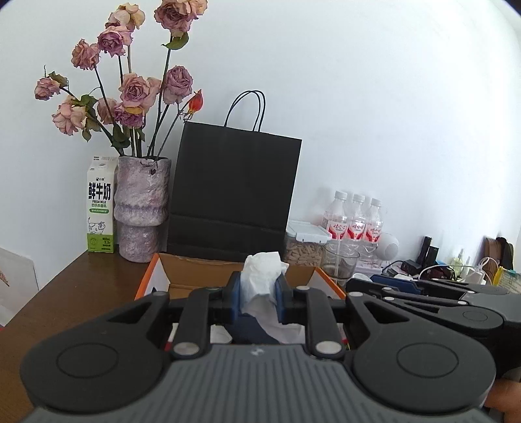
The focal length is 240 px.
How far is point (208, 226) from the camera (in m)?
0.51
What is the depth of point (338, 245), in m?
0.56
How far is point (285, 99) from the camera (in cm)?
57.0
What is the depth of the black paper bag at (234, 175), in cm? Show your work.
True size ~ 24.8 cm
Edges: (176, 166), (293, 185)
Size in pixels = sqrt((293 - 176)**2 + (185 - 166)**2) = 119 px
Distance from the camera = focal length * true size / size in pixels = 240 * 24.8 / 119 = 50.0 cm
